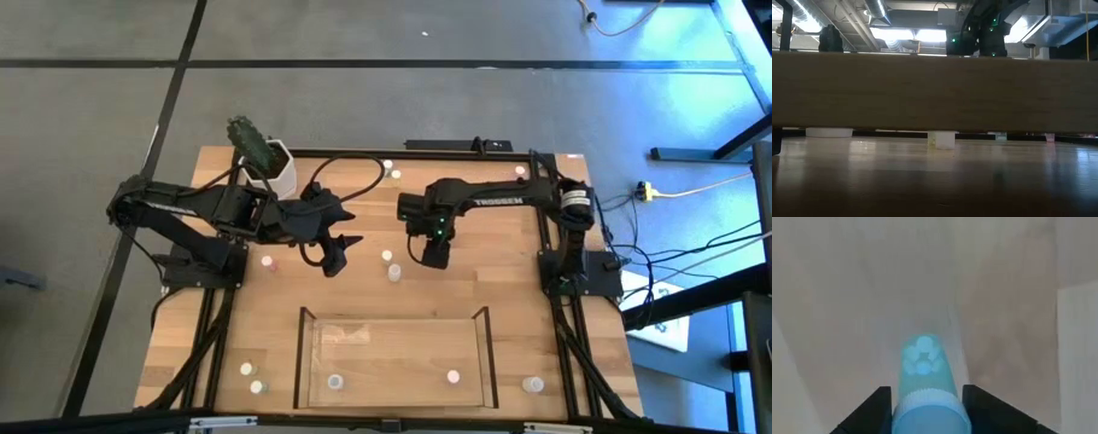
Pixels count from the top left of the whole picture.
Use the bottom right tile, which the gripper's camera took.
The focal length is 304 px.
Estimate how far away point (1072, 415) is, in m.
0.170
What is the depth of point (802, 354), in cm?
16.8
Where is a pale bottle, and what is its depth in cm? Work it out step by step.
Pixel: (927, 413)
Edge pixels: (898, 400), (960, 400)
Apparent span = 960 − 898 = 62 px
Actual span ≈ 2.0 cm
Depth = focal length × actual span ÷ apparent span = 304 × 2.0 ÷ 62 = 9.8 cm
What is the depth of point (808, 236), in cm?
14.1
